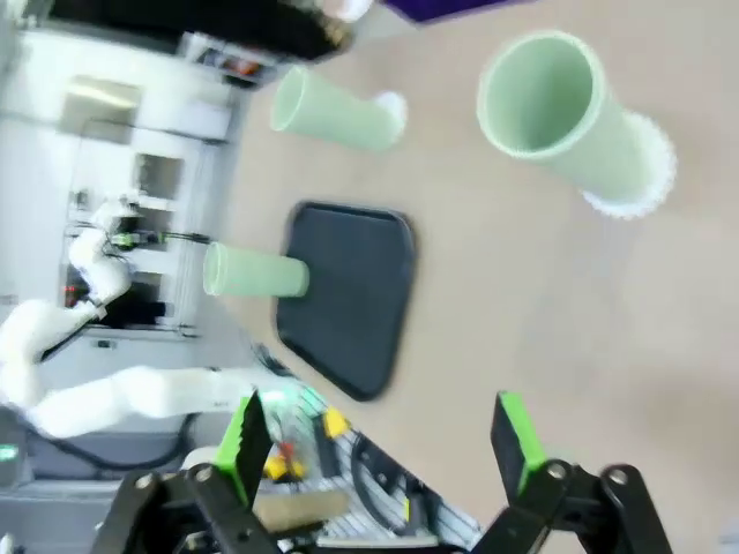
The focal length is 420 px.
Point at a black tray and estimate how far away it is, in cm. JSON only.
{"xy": [344, 326], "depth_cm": 62.2}
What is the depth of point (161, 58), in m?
3.407
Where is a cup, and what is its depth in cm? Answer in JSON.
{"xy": [234, 271], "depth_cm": 62.8}
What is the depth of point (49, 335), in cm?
77.1
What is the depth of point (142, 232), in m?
0.865
